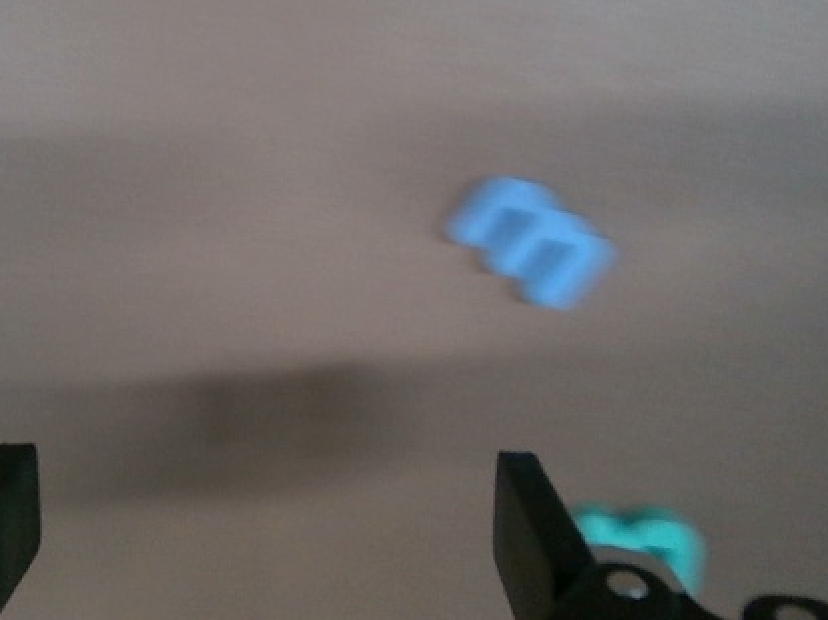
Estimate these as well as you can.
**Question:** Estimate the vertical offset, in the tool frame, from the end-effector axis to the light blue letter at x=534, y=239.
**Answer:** Up by 1.8 inches

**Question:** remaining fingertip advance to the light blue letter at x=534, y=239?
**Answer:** Approx. 1.9 inches

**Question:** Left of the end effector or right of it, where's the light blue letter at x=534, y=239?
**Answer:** Right

